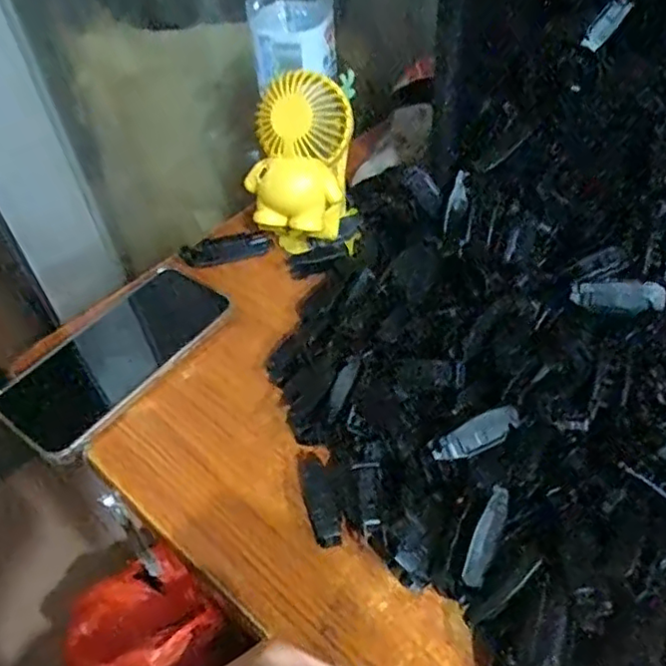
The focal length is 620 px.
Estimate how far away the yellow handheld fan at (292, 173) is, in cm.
46.2
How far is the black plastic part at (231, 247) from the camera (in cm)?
52.1
